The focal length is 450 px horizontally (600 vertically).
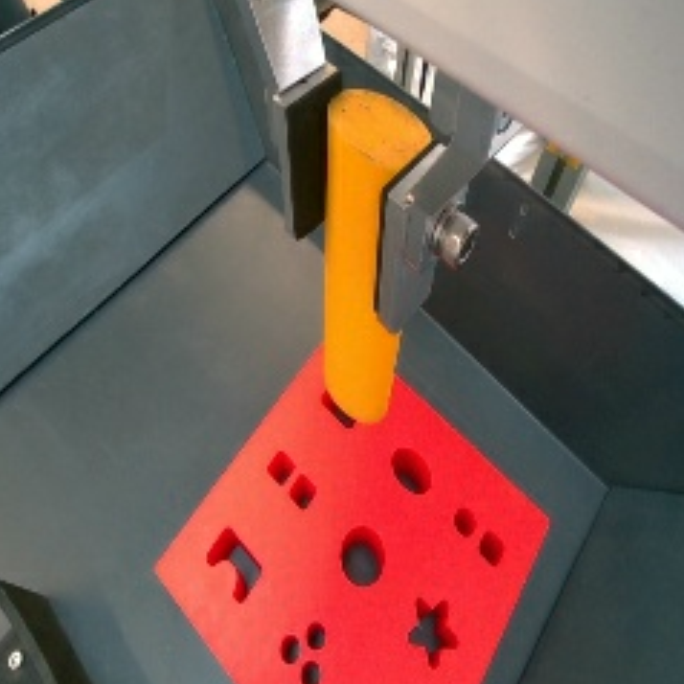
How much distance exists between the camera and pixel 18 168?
1.486 ft

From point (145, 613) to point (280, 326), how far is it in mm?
245

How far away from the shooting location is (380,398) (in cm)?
19.7

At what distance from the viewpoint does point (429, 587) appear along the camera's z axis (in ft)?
1.153

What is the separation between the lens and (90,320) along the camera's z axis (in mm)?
494

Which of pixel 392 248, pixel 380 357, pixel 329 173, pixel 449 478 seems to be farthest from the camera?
pixel 449 478

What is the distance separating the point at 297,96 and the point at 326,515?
0.288 metres

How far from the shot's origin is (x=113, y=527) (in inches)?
16.14

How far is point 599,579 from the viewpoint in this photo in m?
0.382

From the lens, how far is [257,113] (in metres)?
0.575

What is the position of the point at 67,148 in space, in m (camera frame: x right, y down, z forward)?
(-0.297, -0.158, 0.475)

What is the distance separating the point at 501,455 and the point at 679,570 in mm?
150

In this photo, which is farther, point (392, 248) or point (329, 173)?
point (329, 173)

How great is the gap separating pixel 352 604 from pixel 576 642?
0.603 ft

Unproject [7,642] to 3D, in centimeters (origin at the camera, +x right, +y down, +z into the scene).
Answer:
(-27.8, 18.7, 36.4)

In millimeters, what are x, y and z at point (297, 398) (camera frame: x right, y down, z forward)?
(-41, 39, 411)

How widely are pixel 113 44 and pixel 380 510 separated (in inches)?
18.65

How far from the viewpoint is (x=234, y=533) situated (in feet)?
1.198

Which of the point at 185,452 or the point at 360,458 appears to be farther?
the point at 185,452

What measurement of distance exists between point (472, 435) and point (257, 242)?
0.977ft

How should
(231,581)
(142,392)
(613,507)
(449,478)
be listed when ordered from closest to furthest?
1. (231,581)
2. (449,478)
3. (613,507)
4. (142,392)

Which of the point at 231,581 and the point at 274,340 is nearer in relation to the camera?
the point at 231,581

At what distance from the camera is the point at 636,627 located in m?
0.343
